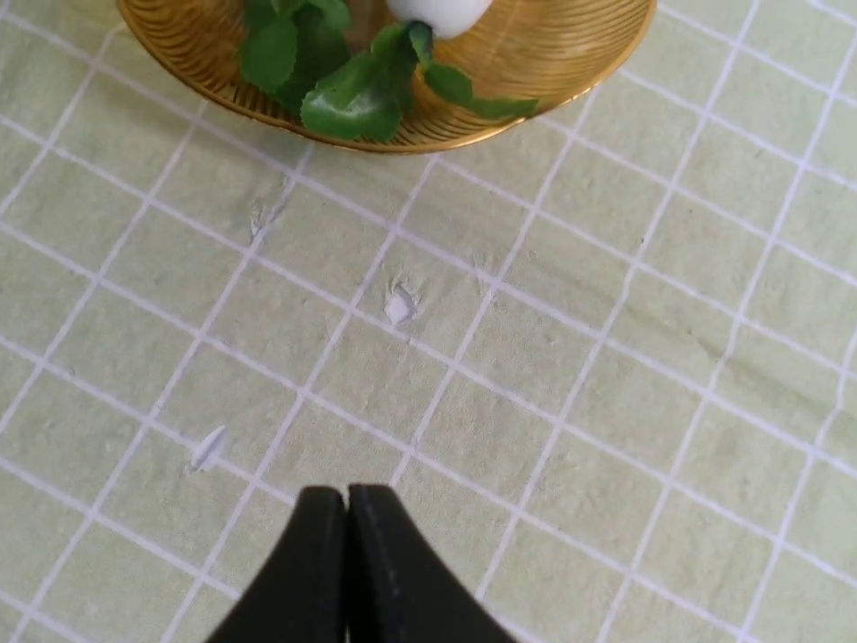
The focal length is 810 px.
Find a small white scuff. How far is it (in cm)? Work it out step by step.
Position in the image: (209, 447)
Endpoints: (194, 471), (223, 425)
Span in the image = √((223 − 194)² + (471 − 425)²) = 54 px
Real span ≈ 2.1 cm
Distance from the camera = focal length × real span / span in the image = 810 × 2.1 / 54 = 31.5 cm
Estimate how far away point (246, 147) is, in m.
0.347
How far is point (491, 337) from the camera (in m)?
0.334
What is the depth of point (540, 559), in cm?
31.5
